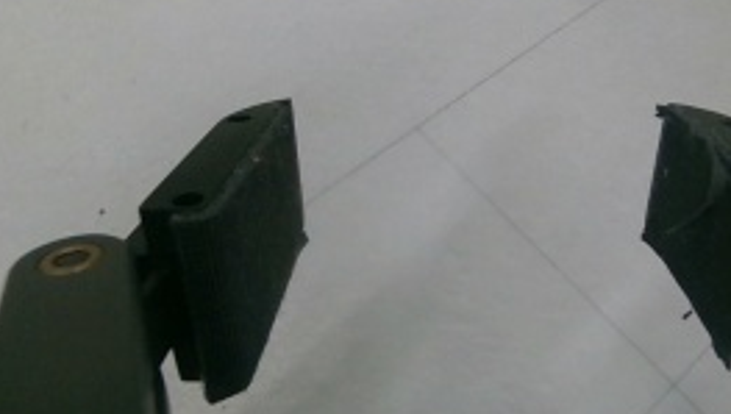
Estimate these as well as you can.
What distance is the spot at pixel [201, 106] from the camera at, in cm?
Around 17.4 centimeters.
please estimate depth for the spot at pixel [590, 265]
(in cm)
Around 14.3 centimeters.
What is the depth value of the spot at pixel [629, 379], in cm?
Around 13.1 centimeters.
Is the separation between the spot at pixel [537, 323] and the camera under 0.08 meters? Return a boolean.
False
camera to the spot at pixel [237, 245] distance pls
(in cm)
Around 8.3 centimeters.
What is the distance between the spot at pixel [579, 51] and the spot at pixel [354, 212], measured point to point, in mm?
Around 84 millimeters.
